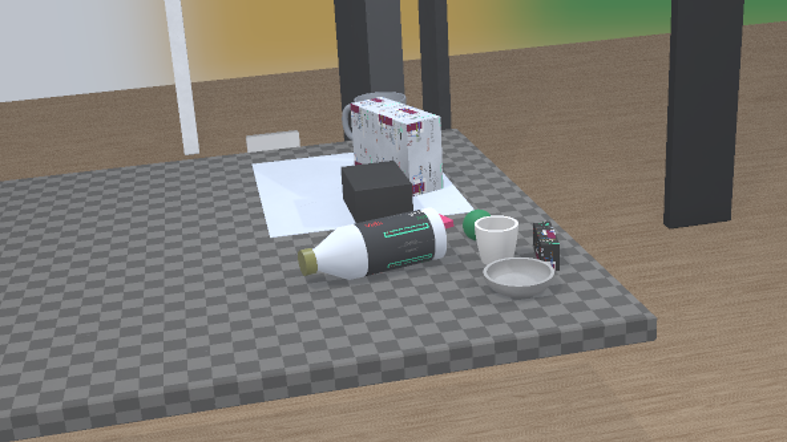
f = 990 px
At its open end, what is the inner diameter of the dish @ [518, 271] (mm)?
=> 70mm.
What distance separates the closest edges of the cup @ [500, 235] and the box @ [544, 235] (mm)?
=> 22mm.
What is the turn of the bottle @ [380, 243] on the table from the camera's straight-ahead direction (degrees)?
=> 66 degrees.
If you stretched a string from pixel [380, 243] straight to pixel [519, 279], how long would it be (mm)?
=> 161mm.
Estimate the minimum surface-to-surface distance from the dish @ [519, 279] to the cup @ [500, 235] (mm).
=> 17mm.
